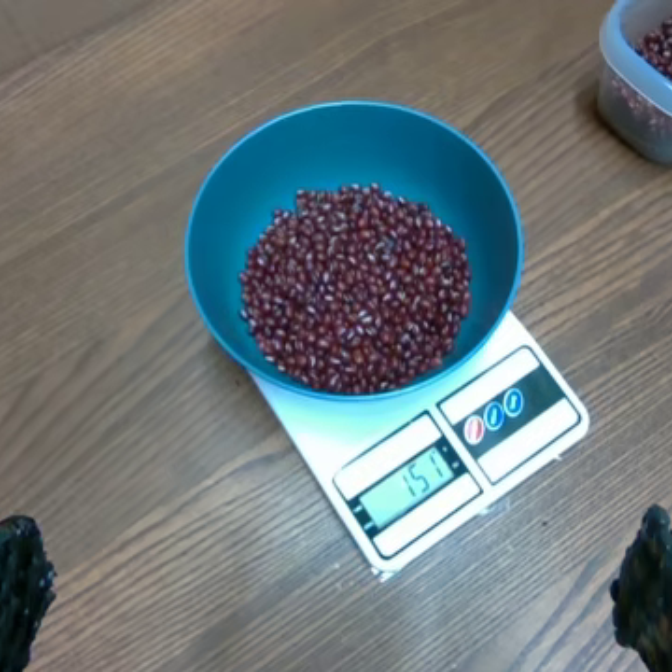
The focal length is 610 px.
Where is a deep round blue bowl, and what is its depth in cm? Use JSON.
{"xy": [331, 146], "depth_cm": 35.0}
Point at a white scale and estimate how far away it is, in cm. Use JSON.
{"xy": [419, 456], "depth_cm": 34.4}
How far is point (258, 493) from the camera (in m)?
0.357
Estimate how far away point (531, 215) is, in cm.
42.0
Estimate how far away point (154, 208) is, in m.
0.434
